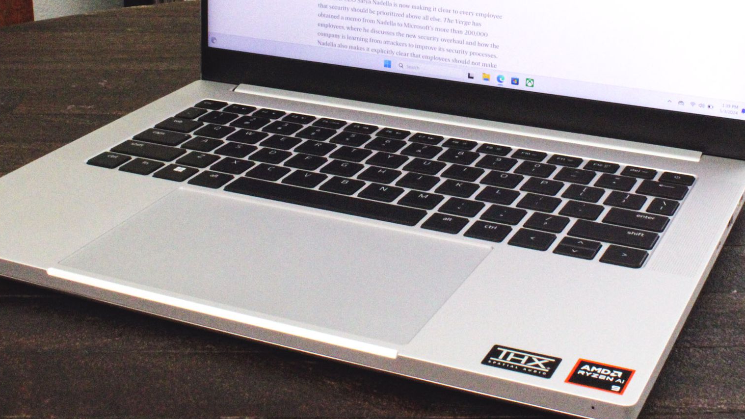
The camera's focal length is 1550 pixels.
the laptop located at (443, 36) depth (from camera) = 0.74 m
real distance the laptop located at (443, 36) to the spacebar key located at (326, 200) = 0.13 m
